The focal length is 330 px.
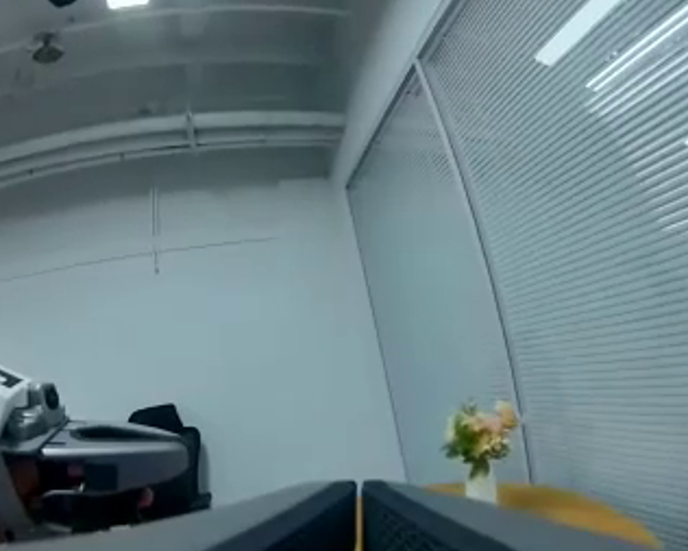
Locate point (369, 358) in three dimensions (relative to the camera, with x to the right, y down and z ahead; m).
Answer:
(0.171, 0.566, 2.180)

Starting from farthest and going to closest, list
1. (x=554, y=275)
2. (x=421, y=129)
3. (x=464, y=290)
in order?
(x=421, y=129) > (x=464, y=290) > (x=554, y=275)

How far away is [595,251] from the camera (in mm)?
693

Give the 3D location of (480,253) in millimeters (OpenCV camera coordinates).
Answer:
(472, -83, 1091)

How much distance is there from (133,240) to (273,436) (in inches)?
64.87

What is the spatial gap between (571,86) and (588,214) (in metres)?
0.340

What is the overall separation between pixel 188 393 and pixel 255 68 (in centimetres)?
245.4

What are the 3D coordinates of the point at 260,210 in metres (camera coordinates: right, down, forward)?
(-0.617, -0.489, 2.399)

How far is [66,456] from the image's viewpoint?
0.156 m

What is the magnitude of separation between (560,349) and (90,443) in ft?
3.344

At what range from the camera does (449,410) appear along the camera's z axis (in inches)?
53.60

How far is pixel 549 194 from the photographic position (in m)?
0.813

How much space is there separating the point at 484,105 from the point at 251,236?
1750 millimetres

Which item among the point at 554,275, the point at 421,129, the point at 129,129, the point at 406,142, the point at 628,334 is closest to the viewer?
the point at 628,334

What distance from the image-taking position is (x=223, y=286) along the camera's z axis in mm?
2157

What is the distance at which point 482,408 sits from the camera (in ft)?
3.740

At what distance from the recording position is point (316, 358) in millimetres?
2143

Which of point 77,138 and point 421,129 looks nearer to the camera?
point 421,129

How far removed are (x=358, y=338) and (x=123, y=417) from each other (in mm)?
1647

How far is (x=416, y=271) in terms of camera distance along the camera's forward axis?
154.6 cm

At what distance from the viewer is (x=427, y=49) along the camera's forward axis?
1.231 meters

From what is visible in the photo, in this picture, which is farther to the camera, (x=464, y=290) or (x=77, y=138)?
(x=77, y=138)

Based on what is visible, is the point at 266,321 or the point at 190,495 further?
the point at 266,321
